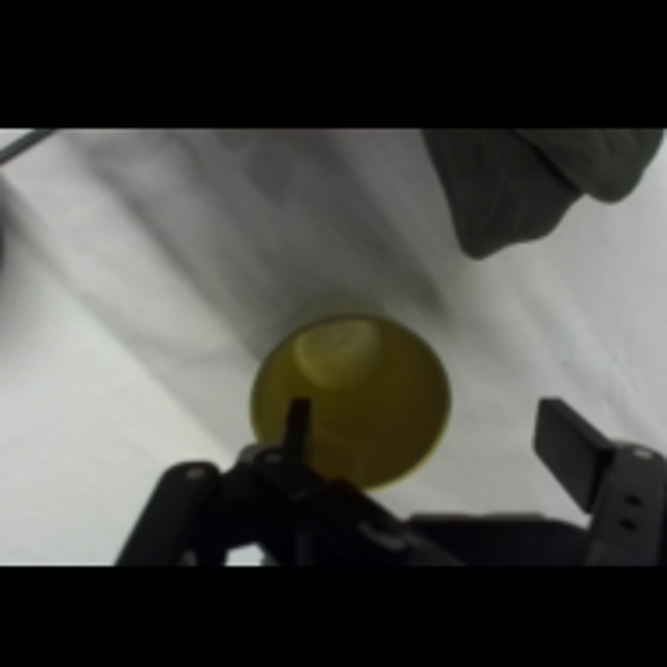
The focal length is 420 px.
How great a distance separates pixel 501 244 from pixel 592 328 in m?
0.083

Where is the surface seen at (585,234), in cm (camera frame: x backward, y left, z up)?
(-21.9, -13.3, 5.3)

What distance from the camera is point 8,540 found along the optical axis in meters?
0.273

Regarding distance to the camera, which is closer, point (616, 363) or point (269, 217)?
point (269, 217)

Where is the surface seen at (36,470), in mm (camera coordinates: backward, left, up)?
(-258, 179, -83)

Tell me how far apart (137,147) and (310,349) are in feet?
0.412

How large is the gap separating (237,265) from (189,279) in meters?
0.027

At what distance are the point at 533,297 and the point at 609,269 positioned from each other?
43 mm

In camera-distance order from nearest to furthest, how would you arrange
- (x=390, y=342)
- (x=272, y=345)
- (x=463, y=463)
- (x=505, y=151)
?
(x=505, y=151), (x=390, y=342), (x=272, y=345), (x=463, y=463)

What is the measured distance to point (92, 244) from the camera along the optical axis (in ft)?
0.717

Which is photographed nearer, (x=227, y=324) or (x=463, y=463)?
(x=227, y=324)

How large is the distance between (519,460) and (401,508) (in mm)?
83

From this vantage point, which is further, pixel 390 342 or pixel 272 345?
pixel 272 345

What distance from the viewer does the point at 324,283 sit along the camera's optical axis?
22.5 centimetres

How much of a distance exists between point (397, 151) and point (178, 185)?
10.7 cm

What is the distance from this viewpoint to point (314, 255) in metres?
0.221

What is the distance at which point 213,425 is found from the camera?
0.822 feet

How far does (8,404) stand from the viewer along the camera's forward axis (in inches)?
9.62

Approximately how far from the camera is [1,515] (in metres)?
0.267

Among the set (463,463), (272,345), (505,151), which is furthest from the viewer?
(463,463)

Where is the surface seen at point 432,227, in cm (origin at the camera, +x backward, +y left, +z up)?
(-21.7, -5.1, 5.5)

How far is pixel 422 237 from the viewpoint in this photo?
8.62 inches

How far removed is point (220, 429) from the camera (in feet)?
0.826
